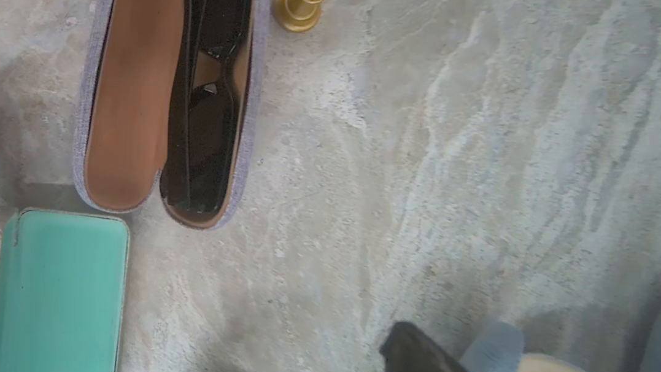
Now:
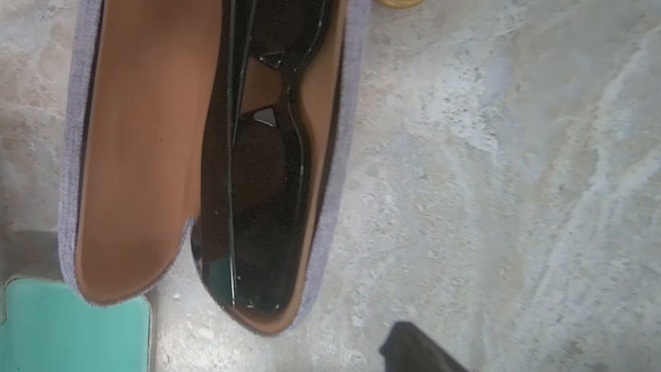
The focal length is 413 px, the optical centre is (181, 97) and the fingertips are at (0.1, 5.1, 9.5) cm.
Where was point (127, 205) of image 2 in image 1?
[117, 153]
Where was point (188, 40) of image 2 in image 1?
[162, 41]
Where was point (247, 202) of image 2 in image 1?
[199, 158]
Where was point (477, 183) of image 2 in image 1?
[354, 150]
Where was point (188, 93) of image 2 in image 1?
[160, 76]
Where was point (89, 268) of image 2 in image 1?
[92, 186]
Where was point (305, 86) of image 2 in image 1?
[234, 69]
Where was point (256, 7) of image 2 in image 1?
[202, 23]
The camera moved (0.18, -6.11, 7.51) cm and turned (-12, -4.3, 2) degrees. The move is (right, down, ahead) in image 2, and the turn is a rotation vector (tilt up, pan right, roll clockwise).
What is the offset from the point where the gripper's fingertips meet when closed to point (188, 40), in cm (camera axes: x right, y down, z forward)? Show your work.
Match in image 1: (162, 41)
Lens distortion: small
With the camera's turn undone = (162, 41) rotated by (12, 4.3, -2) degrees = (189, -51)
Disparity in y = -51 - 40 = -91 px
Pixels from centre = -51 - 97 = -148 px
Depth = (focal length * move down - pixels from centre * move ahead) / disparity = (413 * (-6.11) - (-148) * 7.51) / (-91) = (-2523.43 - (-1111.48)) / (-91) = -1411.95 / (-91) = 15.5 cm
Right of the camera = (x - centre x) * depth / focal length = (188 - 181) * 15.5 / 413 = 0.3 cm
Down from the camera = (y - centre y) * depth / focal length = (40 - 97) * 15.5 / 413 = -2.1 cm
From the fingertips = (right, down, depth) - fingertips = (0.3, -2.1, 15.5) - (0.1, 5.1, 9.5) = (0.2, -7.2, 6.0) cm
Between the fingers? no
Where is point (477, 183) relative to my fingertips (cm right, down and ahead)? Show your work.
Match in image 1: (354, 150)
Lens distortion: small
With the camera's turn undone = (354, 150) rotated by (12, 4.3, -2) degrees = (391, 57)
Disparity in y = 57 - 183 = -126 px
Pixels from centre = 57 - 97 = -40 px
Depth = (focal length * move down - pixels from centre * move ahead) / disparity = (413 * (-6.11) - (-40) * 7.51) / (-126) = (-2523.43 - (-300.4)) / (-126) = -2223.03 / (-126) = 17.6 cm
Right of the camera ≈ 12.6 cm
Down from the camera ≈ 3.4 cm
From the fingertips = (right, down, depth) - fingertips = (12.6, 3.4, 17.6) - (0.1, 5.1, 9.5) = (12.5, -1.7, 8.1) cm
Between the fingers? no
